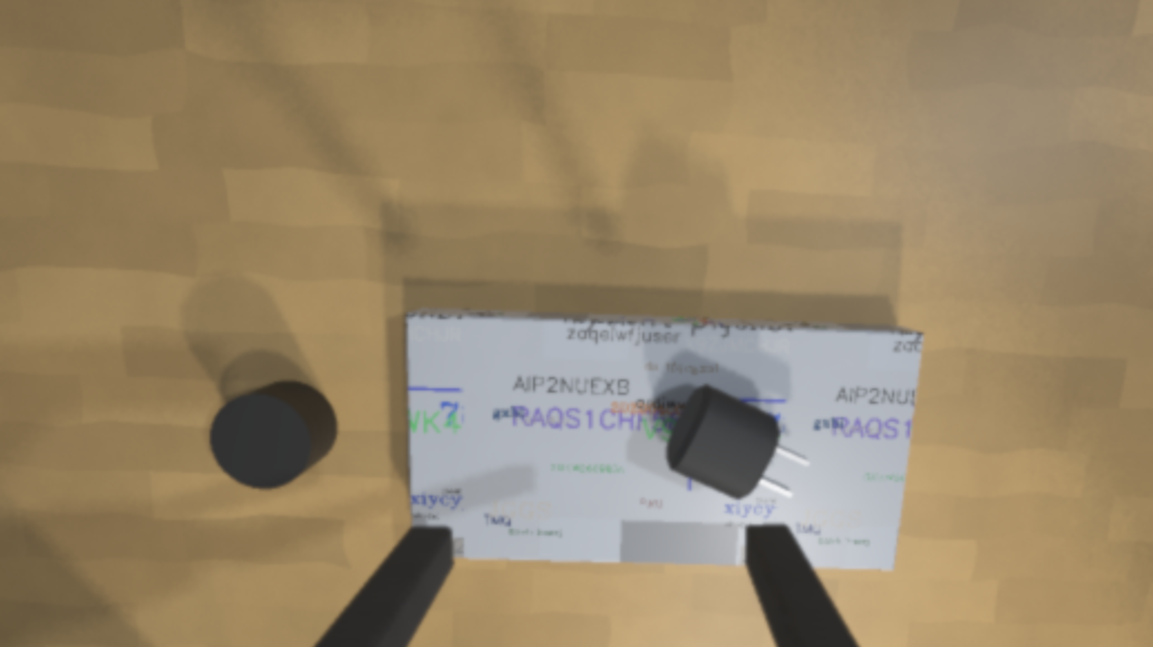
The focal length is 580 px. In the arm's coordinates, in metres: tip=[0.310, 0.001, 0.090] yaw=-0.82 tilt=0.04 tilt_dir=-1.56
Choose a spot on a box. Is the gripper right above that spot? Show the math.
Box: at (605, 418)
Spot straight below the gripper: (605, 420)
Offset right in the image ≈ 0.001 m
Offset up in the image ≈ 0.001 m
Image right, in the arm's axes = (cos(yaw), sin(yaw)) = (cos(-0.82), sin(-0.82)) = (0.682, -0.731)
Image up, in the arm's axes = (-sin(yaw), cos(yaw)) = (0.731, 0.682)
Move = offset right × image right + offset up × image up = 0.001 × (0.682, -0.731) + 0.001 × (0.731, 0.682) = (0.001, 0.000) m
Target = tip + move = (0.310, 0.001) + (0.001, 0.000) = (0.311, 0.001) m
Length of the move = √(0.001² + 0.000²) = 0.001 m
Lined up (within 0.02 m)? 0.001 < 0.02, so yes
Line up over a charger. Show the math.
Charger: at (725, 445)
Spot straight below the gripper: (605, 420)
Offset right in the image ≈ 0.040 m
Offset up in the image ≈ -0.002 m
Image right, in the arm's axes = (cos(yaw), sin(yaw)) = (cos(-0.82), sin(-0.82)) = (0.682, -0.731)
Image up, in the arm's axes = (-sin(yaw), cos(yaw)) = (0.731, 0.682)
Move = offset right × image right + offset up × image up = 0.040 × (0.682, -0.731) + (-0.002) × (0.731, 0.682) = (0.026, -0.031) m
Target = tip + move = (0.310, 0.001) + (0.026, -0.031) = (0.336, -0.030) m
Length of the move = √(0.026² + (-0.031)²) = 0.040 m
Lined up already (within 0.02 m)? 0.040 ≥ 0.02, so no
